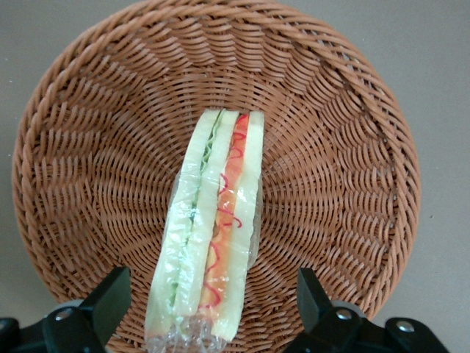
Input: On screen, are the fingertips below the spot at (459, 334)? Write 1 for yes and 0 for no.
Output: 0.
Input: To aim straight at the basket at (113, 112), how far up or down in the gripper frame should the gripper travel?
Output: Approximately 3.8 inches up.
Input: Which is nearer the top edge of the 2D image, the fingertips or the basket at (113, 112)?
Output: The basket at (113, 112) is nearer the top of the 2D image than the fingertips.
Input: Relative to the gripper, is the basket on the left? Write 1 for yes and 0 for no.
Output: 1
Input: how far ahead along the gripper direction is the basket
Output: 3.4 inches from the fingertips.
